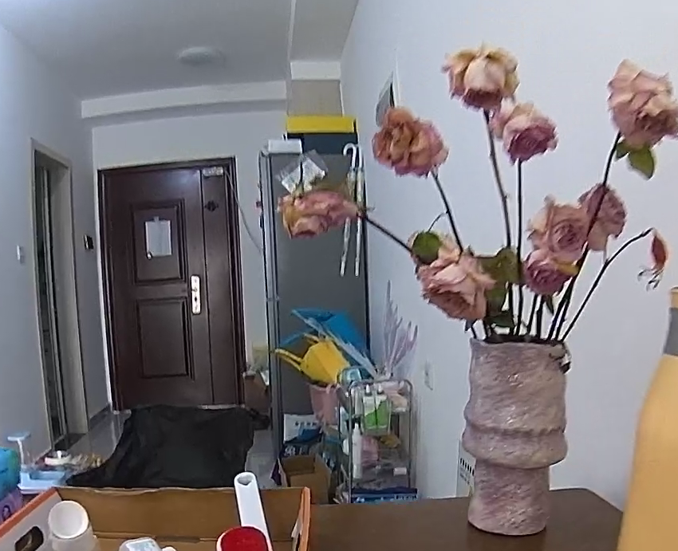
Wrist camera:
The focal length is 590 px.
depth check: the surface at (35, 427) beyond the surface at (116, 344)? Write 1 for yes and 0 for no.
0
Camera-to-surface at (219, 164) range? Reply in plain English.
Maybe 4.85m.
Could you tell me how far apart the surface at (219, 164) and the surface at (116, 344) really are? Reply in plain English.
~1.74m
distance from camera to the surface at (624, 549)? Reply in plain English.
0.51m.
